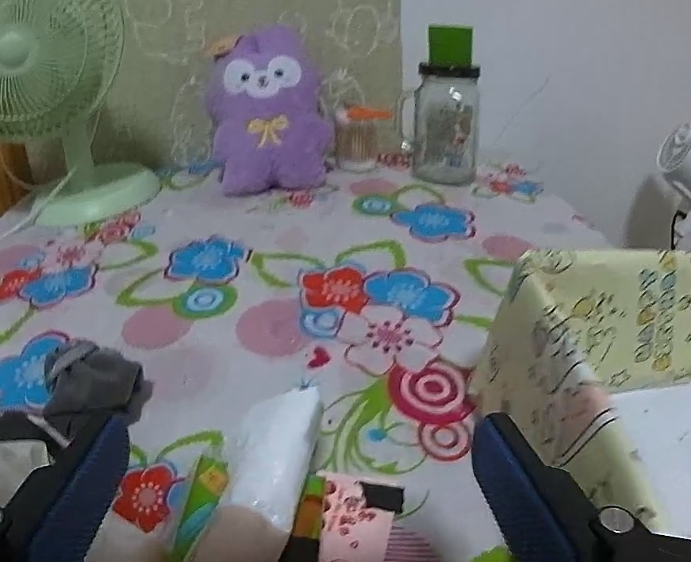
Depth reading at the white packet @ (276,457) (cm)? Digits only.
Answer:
16.8
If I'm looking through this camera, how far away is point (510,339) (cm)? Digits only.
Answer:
20.5
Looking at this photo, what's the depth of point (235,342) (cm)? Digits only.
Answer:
31.4
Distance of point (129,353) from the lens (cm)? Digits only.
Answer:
30.2
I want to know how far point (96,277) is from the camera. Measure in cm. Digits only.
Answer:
38.9
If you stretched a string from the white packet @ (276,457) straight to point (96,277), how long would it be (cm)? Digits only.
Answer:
30.0
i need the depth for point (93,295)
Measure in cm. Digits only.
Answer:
36.4
